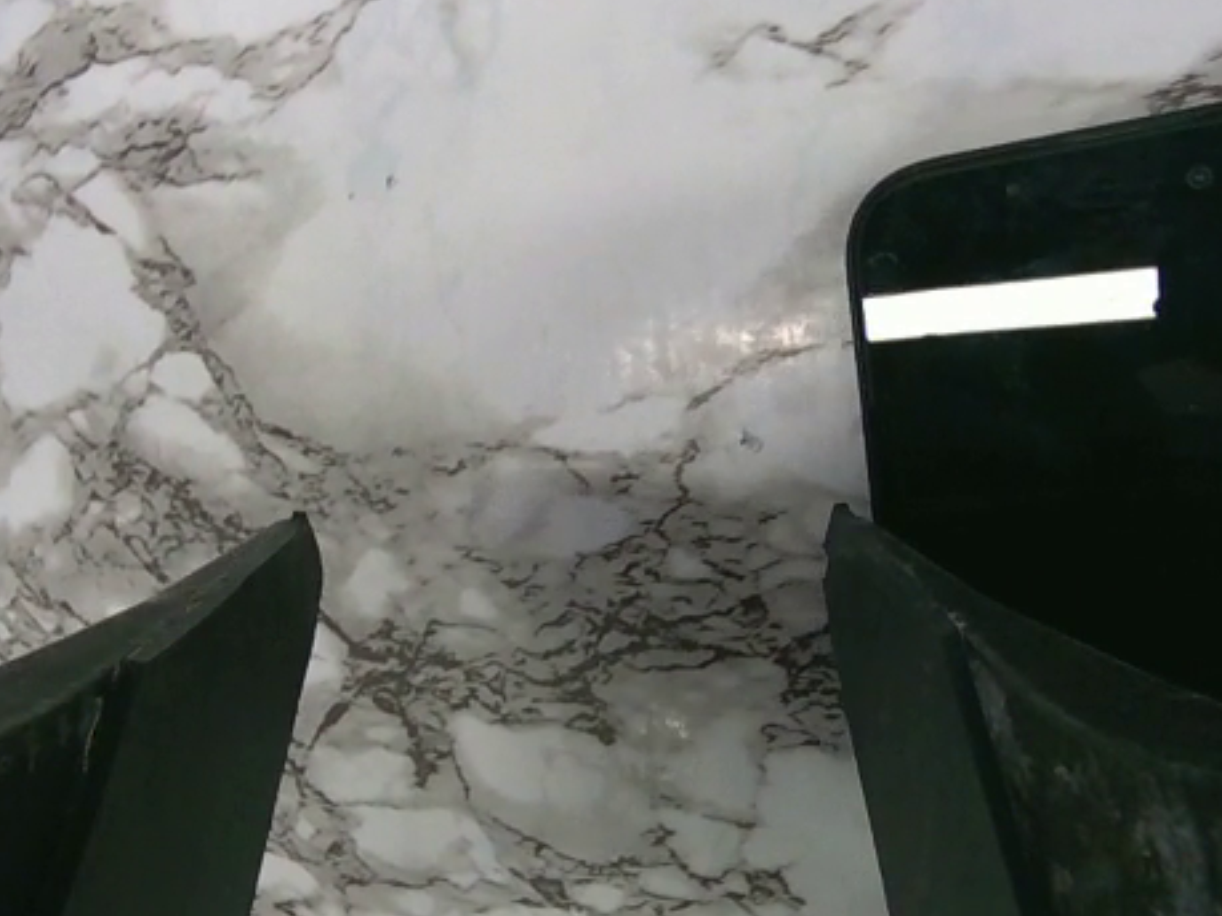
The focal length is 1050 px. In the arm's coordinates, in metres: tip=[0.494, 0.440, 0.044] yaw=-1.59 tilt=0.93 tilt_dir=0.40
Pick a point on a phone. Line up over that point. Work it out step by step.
Phone: at (1167, 459)
Going straight down, the gripper lands at: (640, 526)
Gap right in the picture ≈ 0.075 m
Gap up in the picture ≈ 0.014 m
Picture right, in the arm's axes = (cos(yaw), sin(yaw)) = (cos(-1.59), sin(-1.59)) = (-0.019, -1.000)
Picture up, in the arm's axes = (-sin(yaw), cos(yaw)) = (1.000, -0.019)
Move = gap right × picture right + gap up × picture up = 0.075 × (-0.019, -1.000) + 0.014 × (1.000, -0.019) = (0.013, -0.075) m
New position = tip + move = (0.494, 0.440) + (0.013, -0.075) = (0.507, 0.365) m
Distance to move = √(0.013² + (-0.075)²) = 0.076 m
Lined up before moving (within 0.02 m)? 0.076 ≥ 0.02, so no
